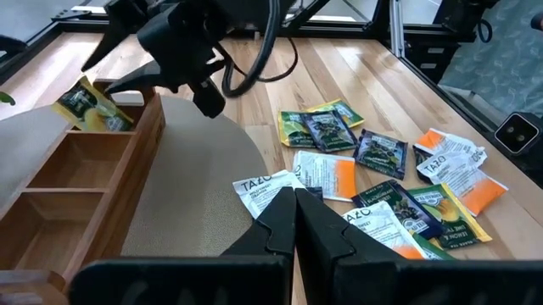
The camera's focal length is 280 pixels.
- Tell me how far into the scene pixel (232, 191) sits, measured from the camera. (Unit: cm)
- 30 cm
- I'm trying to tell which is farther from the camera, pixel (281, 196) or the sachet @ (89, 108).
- the sachet @ (89, 108)
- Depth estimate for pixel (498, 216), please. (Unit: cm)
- 30 cm
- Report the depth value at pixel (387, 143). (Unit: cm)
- 37 cm
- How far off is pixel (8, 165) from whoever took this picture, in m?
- 0.30 m
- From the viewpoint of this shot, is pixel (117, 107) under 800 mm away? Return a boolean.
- true
